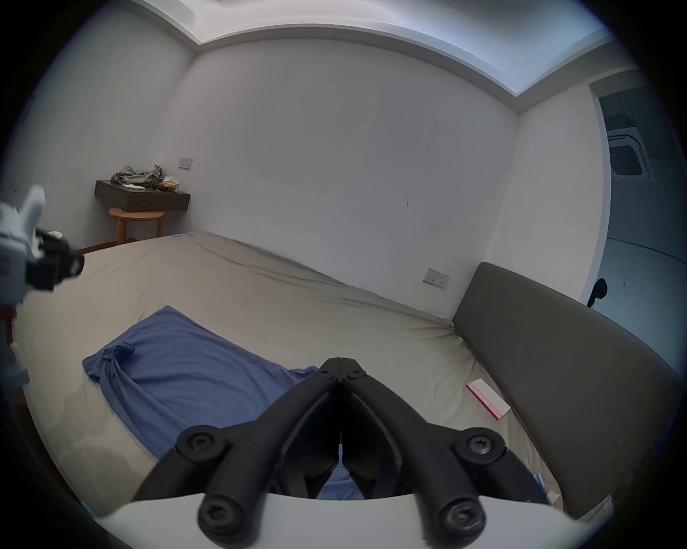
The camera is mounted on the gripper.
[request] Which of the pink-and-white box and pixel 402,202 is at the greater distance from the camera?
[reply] Pixel 402,202
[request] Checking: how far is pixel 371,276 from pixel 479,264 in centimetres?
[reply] Around 77.2 cm
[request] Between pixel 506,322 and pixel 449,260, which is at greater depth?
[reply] Pixel 449,260
